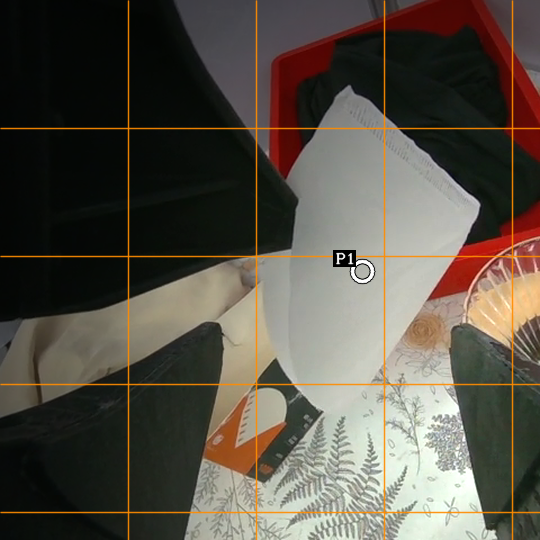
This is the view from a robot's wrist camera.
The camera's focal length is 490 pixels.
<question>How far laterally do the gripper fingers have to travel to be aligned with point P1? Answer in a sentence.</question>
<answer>The left/right gap between the gripper fingers and point P1 measures 0.9 centimetres to the right.</answer>
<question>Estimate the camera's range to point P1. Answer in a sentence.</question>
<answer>The depth at point P1 is 15.4 centimetres.</answer>
